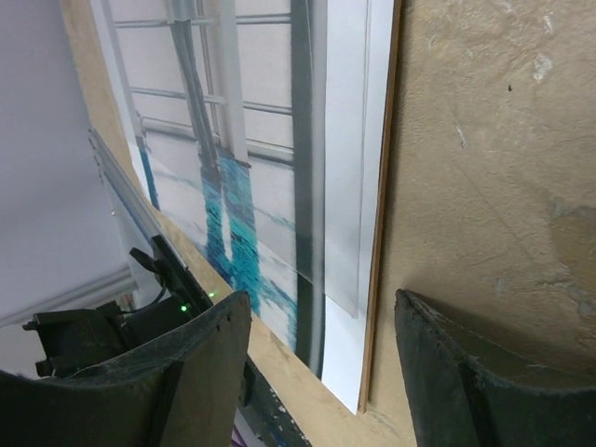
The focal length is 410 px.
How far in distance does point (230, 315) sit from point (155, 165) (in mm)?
261

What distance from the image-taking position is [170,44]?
0.745 ft

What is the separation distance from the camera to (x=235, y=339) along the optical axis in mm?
121

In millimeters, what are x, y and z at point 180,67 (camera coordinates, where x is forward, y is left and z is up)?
(229, 65, 86)

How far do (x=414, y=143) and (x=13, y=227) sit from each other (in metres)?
0.619

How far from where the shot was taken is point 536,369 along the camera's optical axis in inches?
2.81

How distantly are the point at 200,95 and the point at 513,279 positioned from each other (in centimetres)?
17.9

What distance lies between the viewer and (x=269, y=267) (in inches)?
8.94

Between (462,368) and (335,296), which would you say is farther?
(335,296)

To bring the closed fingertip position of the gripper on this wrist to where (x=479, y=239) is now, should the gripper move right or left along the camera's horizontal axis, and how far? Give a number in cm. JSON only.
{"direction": "right", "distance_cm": 4.3}

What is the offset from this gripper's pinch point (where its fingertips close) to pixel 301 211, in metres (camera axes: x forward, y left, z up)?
(0.031, 0.007, 0.033)

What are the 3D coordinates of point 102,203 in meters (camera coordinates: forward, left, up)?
(0.634, 0.296, 0.030)

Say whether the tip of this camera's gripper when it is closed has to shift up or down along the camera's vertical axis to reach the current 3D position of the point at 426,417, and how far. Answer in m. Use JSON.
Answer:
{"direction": "down", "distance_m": 0.020}

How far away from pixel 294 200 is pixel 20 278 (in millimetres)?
620

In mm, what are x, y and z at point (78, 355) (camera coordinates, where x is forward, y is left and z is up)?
(339, 179, -108)

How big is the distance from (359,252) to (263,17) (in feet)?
0.309

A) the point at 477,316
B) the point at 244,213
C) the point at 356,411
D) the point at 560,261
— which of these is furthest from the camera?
the point at 244,213

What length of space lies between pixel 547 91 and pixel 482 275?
0.054 meters

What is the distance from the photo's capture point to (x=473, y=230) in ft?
0.367

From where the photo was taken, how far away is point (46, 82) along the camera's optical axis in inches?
18.76

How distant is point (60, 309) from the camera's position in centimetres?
71.3

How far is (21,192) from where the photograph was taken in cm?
54.6

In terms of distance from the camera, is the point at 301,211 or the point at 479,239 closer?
the point at 479,239

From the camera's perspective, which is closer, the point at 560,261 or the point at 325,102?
the point at 560,261

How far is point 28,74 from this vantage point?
0.461m

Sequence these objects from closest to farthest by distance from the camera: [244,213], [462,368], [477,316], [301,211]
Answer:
[462,368], [477,316], [301,211], [244,213]

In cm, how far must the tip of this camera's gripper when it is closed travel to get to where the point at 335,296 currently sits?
3.3
